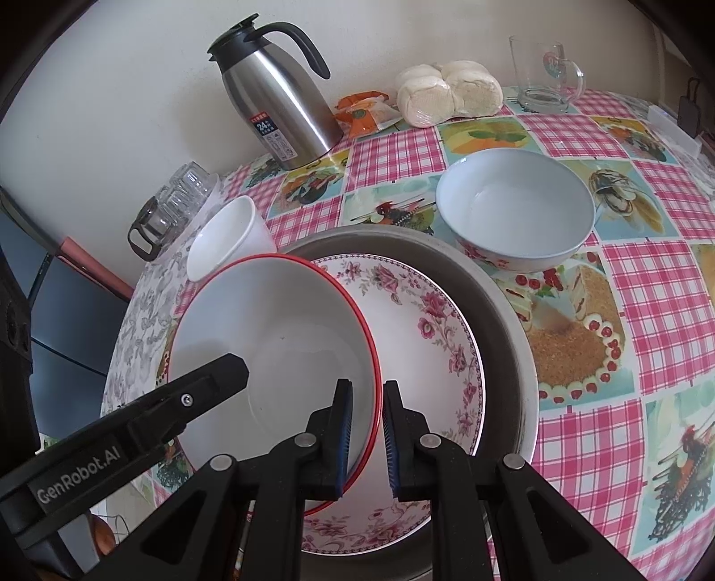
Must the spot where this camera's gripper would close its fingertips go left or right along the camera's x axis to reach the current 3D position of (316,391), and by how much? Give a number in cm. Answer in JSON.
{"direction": "left", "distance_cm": 2.8}

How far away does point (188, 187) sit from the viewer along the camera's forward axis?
1.534 ft

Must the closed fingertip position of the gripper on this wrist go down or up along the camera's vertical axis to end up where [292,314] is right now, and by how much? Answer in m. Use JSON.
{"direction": "up", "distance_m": 0.037}

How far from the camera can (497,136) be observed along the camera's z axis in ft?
0.820

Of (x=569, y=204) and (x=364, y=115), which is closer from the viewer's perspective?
(x=569, y=204)

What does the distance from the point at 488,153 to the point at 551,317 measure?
13.6cm

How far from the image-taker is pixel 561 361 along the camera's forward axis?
0.144 meters

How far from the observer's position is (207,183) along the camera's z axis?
0.505m

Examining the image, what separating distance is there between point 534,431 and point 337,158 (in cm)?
40.4

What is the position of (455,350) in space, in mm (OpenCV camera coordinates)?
(47, 18, 134)

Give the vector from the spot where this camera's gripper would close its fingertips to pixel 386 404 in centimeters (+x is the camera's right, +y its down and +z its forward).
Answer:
(0.8, -0.3, -2.9)

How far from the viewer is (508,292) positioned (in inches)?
7.10

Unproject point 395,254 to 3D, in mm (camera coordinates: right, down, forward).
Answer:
(20, -37, 163)

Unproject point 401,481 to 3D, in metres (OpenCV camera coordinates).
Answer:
(0.011, 0.046, 0.066)

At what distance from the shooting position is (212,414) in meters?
0.136

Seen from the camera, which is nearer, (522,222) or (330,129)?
(522,222)

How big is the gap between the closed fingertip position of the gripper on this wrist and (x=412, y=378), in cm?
3.5

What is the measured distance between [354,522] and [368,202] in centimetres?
28.4

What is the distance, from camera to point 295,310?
148 mm

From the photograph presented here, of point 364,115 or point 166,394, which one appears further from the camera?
point 364,115

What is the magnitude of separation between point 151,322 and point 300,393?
1.419 ft

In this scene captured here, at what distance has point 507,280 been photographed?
0.184 meters

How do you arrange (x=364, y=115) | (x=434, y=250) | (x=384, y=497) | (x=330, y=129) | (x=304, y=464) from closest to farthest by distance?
(x=304, y=464) → (x=384, y=497) → (x=434, y=250) → (x=364, y=115) → (x=330, y=129)

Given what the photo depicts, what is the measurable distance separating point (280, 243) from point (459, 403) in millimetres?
271

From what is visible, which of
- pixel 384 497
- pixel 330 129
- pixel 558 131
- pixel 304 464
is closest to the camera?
pixel 304 464

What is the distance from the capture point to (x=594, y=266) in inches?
6.09

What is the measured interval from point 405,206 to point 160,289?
485mm
